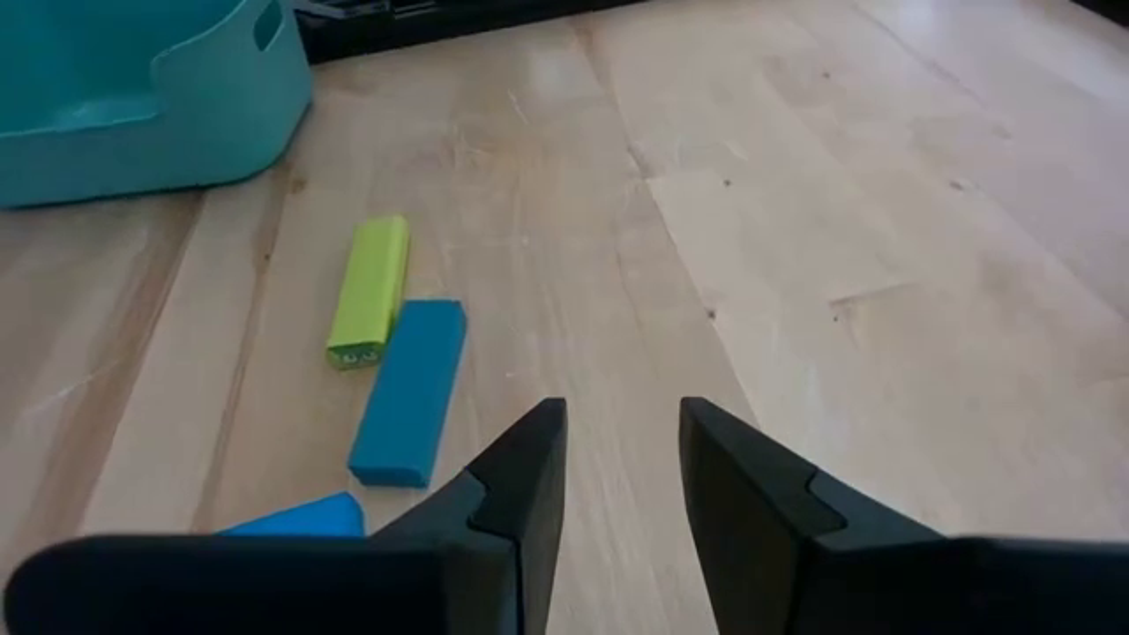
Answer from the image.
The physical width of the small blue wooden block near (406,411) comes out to 1 inch.
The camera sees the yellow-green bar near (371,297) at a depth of 9 inches.
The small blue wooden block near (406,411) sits 8 inches from the camera.
